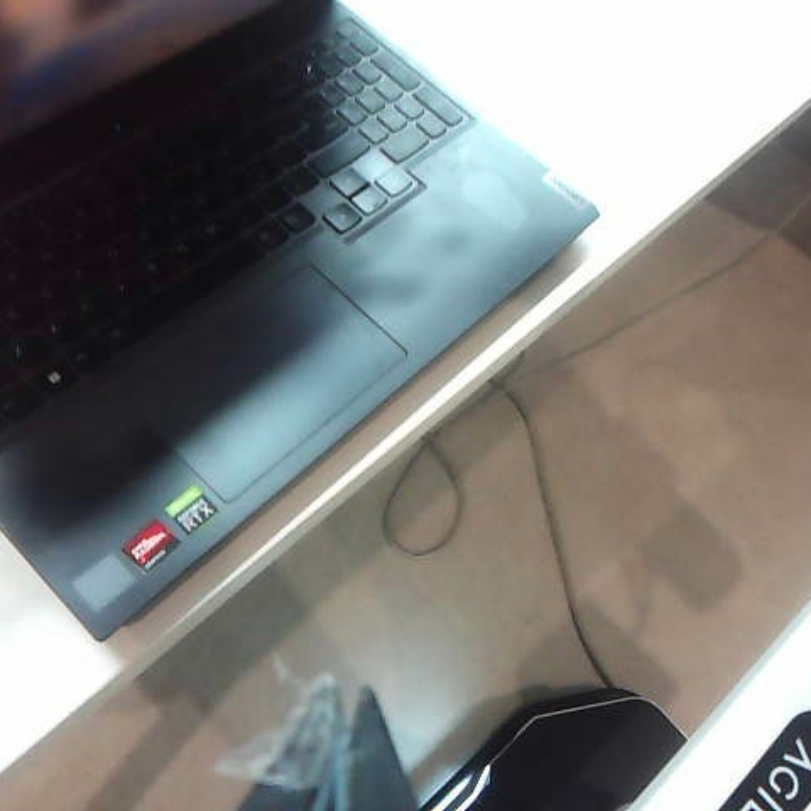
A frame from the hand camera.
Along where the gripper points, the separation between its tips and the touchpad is 27.9 cm.
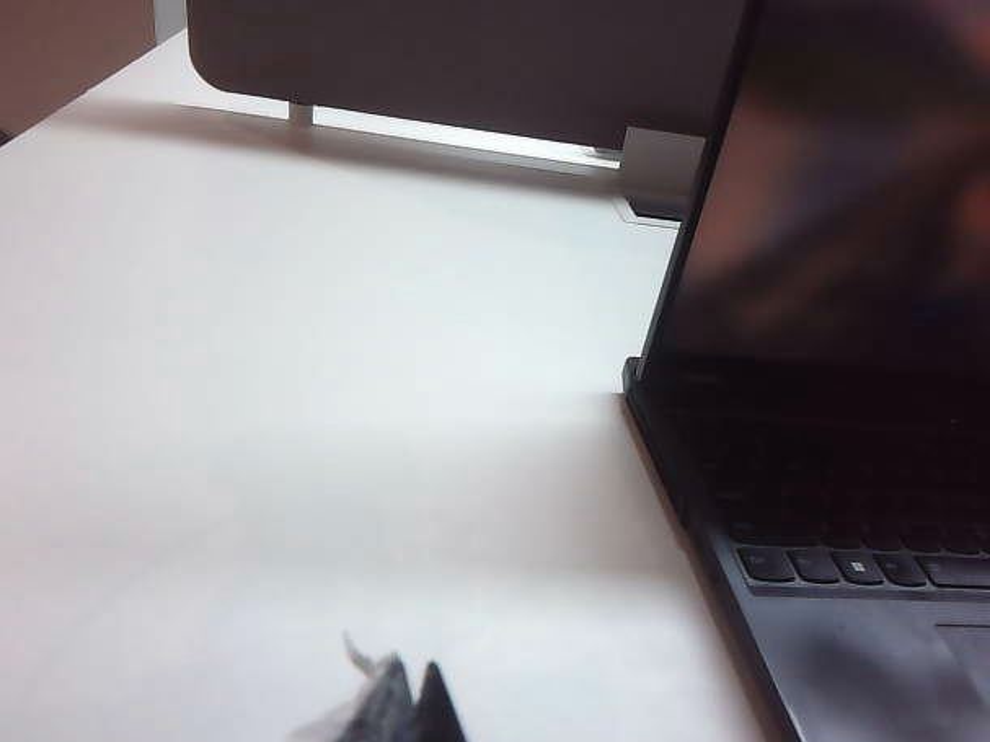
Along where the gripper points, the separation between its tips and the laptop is 28.8 cm.
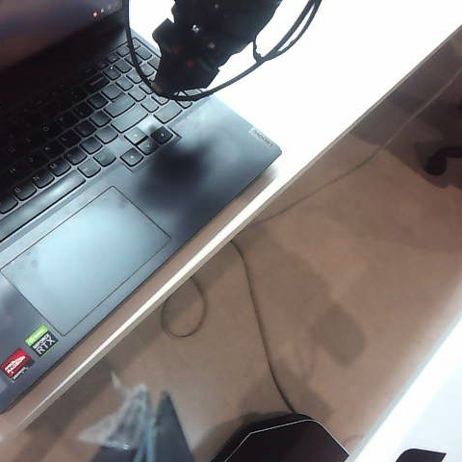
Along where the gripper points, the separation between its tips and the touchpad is 23.7 cm.
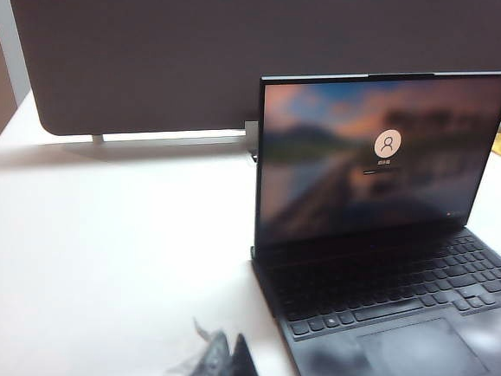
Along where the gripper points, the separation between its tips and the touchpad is 22.3 cm.
